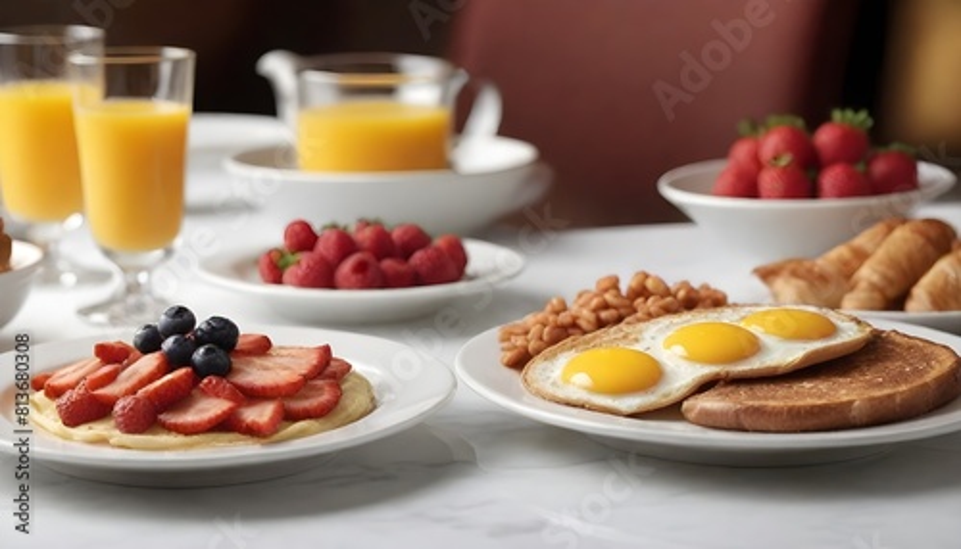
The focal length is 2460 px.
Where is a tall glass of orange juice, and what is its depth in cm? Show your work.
Position in the image: (133, 166)
Opposite edges: (131, 323), (135, 48)
Size in pixels = √((135 − 131)² + (323 − 48)²) = 275 px
Physical size ≈ 17.5 cm
Distance = focal length × physical size ÷ size in pixels = 2460 × 17.5 ÷ 275 = 156.5 cm
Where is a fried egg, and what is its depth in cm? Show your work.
Position in the image: (687, 356)
Opposite edges: (525, 382), (867, 325)
Size in pixels = √((867 − 525)² + (382 − 325)²) = 347 px
Physical size ≈ 17.5 cm
Distance = focal length × physical size ÷ size in pixels = 2460 × 17.5 ÷ 347 = 124.1 cm
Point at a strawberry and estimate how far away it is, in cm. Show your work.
Position in the image: (277, 371)
Opposite edges: (229, 381), (329, 358)
Size in pixels = √((329 − 229)² + (381 − 358)²) = 103 px
Physical size ≈ 5.1 cm
Distance = focal length × physical size ÷ size in pixels = 2460 × 5.1 ÷ 103 = 121.8 cm
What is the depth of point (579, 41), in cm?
228.7
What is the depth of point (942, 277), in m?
1.443
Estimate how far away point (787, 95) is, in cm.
209.9
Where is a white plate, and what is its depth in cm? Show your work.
Position in the image: (356, 300)
Opposite edges: (210, 281), (521, 269)
Size in pixels = √((521 − 210)² + (281 − 269)²) = 311 px
Physical size ≈ 18.9 cm
Distance = focal length × physical size ÷ size in pixels = 2460 × 18.9 ÷ 311 = 149.5 cm
